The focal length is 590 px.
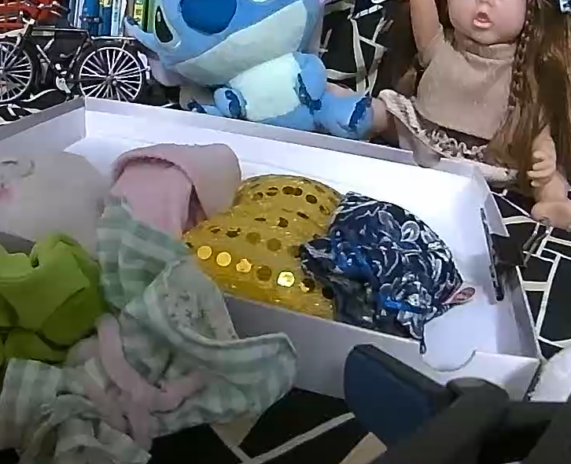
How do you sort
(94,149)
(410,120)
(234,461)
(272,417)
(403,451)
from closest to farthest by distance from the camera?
(403,451) → (234,461) → (272,417) → (94,149) → (410,120)

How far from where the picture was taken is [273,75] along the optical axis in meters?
0.47

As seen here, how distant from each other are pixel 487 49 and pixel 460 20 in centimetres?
3.2

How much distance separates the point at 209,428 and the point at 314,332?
0.159 feet

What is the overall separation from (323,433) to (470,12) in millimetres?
361

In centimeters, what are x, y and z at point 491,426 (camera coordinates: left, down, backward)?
(-3.5, 3.2, -8.9)

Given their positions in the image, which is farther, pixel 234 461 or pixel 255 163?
pixel 255 163

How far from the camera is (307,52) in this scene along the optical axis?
1.621ft

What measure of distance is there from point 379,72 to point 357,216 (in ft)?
1.10

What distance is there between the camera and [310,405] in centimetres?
20.9

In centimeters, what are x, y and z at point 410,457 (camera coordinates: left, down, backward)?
(-1.9, 3.2, -7.9)

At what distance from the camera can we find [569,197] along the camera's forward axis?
483 millimetres

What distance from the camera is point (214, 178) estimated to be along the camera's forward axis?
0.889 feet

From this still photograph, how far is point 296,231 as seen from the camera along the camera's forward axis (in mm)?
259

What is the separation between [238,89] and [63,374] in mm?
365

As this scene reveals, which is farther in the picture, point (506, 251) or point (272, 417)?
point (506, 251)

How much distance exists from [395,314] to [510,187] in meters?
0.30

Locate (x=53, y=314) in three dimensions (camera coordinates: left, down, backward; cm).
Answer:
(6.8, 2.5, -16.4)

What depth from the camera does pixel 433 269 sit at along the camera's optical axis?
24.4cm

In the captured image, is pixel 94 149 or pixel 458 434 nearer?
pixel 458 434

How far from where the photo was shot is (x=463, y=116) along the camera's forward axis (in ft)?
1.54

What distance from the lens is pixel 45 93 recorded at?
554 millimetres

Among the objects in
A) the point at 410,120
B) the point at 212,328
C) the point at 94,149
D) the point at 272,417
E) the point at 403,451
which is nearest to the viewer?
the point at 403,451
